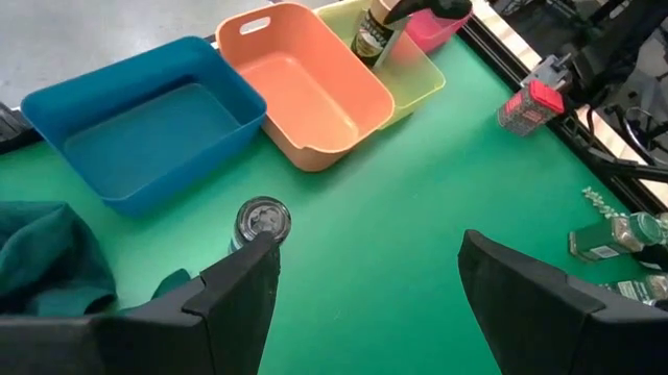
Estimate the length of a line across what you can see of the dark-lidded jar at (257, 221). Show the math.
Physical span ≈ 4.5 cm
Opposite edges: (235, 226), (289, 215)
Apparent span = √((289 - 235)² + (226 - 215)²) = 55 px
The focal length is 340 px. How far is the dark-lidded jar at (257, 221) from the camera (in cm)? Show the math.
Depth = focal length × physical span / apparent span = 340 × 4.5 / 55 = 27.8 cm
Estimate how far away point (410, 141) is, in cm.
52.1
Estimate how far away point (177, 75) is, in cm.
39.3
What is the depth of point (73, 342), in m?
0.04
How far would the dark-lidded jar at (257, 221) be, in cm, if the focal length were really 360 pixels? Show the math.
Depth = focal length × physical span / apparent span = 360 × 4.5 / 55 = 29.5 cm
